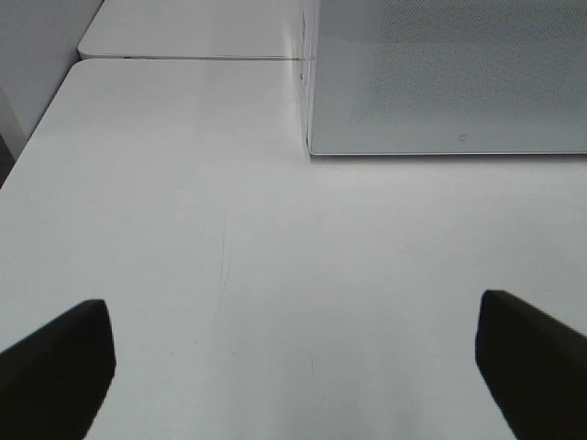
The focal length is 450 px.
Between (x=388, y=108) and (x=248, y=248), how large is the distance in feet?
0.709

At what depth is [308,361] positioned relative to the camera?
0.386 m

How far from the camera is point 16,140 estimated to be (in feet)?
1.884

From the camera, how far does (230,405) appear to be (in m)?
0.362

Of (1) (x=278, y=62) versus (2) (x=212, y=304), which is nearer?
(2) (x=212, y=304)

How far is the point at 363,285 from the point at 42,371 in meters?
0.371

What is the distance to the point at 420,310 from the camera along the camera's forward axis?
42.0 cm

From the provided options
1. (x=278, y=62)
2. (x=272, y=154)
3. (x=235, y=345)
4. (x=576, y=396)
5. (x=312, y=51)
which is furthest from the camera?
(x=278, y=62)

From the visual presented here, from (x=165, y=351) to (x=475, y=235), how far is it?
32.8cm

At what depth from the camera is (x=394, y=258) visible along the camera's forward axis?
0.458m

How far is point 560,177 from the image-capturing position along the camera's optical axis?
21.29 inches

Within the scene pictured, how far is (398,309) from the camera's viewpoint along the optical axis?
0.420 metres

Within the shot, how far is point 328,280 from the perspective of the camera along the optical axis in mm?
440

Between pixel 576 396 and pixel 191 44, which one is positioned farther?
pixel 191 44

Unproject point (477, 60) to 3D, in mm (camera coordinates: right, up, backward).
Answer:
(187, 142, -461)

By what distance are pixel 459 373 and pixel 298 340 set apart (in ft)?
0.447

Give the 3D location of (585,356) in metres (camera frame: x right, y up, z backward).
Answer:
(0.055, -0.029, -0.086)

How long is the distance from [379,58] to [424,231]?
18.5cm

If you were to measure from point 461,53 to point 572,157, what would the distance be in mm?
229

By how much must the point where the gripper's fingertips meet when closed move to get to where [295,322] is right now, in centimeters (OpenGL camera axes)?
(0.4, -7.9, -28.9)

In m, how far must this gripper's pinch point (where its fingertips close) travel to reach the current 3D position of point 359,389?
0.284

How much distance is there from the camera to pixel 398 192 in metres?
0.521

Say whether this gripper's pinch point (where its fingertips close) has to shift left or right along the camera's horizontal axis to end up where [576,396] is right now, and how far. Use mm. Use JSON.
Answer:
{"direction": "right", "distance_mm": 52}

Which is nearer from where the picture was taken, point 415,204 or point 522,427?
point 522,427

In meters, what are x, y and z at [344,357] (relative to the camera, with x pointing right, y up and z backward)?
(0.045, -0.135, -0.389)

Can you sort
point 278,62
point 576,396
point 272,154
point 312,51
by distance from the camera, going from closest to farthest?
point 576,396 < point 312,51 < point 272,154 < point 278,62

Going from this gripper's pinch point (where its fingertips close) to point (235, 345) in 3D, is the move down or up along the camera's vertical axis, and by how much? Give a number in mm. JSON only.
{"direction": "down", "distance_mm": 95}
